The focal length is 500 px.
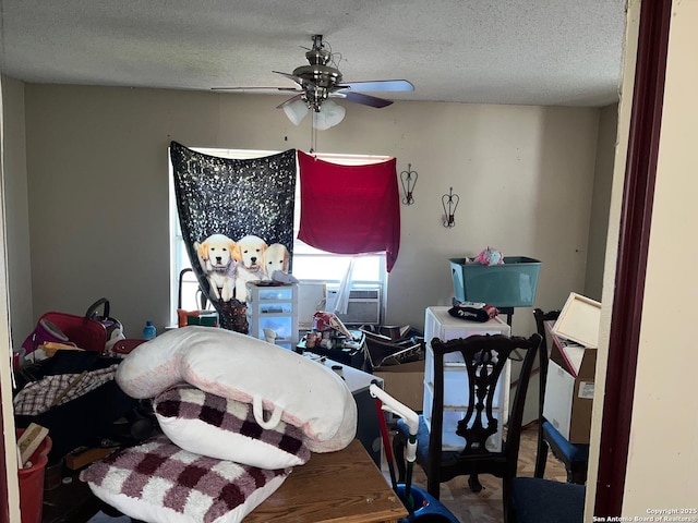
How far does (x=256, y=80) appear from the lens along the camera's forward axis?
10.5ft

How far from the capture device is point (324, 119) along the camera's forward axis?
257 centimetres

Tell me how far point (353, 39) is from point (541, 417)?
212 centimetres

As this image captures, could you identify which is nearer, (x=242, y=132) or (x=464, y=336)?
(x=464, y=336)

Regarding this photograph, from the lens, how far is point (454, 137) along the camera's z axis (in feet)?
12.6

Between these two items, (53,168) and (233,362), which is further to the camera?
(53,168)

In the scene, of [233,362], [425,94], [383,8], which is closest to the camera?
[233,362]

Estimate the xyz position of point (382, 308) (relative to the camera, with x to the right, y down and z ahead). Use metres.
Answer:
(0.26, 0.38, 3.99)

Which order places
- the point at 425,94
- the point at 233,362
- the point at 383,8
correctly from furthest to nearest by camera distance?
the point at 425,94
the point at 383,8
the point at 233,362

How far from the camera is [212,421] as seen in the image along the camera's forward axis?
1.08 metres

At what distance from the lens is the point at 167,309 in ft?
12.3

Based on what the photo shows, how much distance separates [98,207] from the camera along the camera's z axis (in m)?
3.61

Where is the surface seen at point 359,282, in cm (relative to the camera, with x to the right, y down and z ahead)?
(8, 17, 401)

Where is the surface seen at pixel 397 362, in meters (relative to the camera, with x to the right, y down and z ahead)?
(0.34, 0.70, 3.49)

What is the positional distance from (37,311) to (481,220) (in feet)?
11.0

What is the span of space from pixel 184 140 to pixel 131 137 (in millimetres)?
369

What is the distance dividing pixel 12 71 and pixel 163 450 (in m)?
3.02

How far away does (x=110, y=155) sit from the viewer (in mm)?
3582

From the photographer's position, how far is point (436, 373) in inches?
80.7

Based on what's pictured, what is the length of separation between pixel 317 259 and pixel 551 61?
212 centimetres

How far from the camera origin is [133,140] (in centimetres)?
358

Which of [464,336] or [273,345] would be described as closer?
[273,345]

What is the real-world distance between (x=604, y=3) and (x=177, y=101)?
2768mm
